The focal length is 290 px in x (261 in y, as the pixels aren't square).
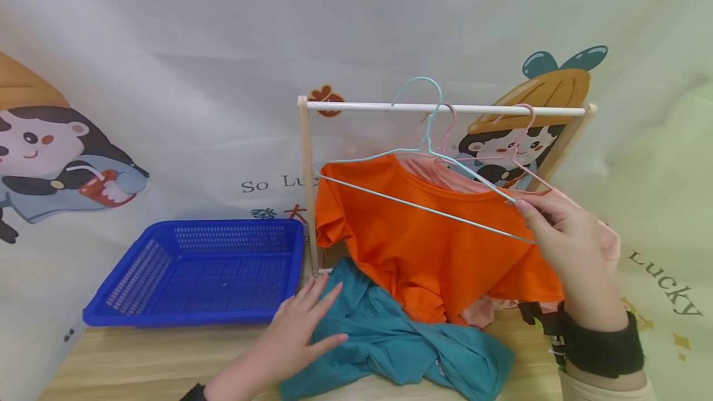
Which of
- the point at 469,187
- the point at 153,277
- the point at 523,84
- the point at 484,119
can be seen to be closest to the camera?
the point at 523,84

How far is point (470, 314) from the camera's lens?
0.590 meters

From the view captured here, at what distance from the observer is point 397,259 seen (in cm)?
61.7

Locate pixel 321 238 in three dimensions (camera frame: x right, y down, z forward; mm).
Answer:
(-91, 92, 604)

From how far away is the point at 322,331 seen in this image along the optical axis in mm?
551

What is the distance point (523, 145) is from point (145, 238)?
0.813 meters

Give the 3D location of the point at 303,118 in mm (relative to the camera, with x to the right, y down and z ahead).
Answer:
(-88, -128, 411)

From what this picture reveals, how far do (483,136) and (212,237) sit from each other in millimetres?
651

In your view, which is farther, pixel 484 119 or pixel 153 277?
pixel 153 277

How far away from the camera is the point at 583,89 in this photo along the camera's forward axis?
1.532 ft

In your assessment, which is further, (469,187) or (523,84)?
(469,187)

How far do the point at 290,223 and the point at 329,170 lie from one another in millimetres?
208

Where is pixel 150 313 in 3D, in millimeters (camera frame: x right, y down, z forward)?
(-427, 252, 574)

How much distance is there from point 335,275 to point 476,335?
1.041 feet

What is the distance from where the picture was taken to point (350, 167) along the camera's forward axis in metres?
0.557

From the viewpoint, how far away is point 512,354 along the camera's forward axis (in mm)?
522

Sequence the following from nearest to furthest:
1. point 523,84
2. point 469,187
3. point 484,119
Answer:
point 523,84, point 484,119, point 469,187

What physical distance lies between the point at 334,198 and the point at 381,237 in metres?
0.137

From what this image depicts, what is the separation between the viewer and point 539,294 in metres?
0.490

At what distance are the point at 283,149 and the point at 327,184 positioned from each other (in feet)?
0.365

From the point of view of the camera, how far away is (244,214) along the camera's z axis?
661 millimetres

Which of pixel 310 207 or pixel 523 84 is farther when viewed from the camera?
pixel 310 207

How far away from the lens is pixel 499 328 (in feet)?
1.951
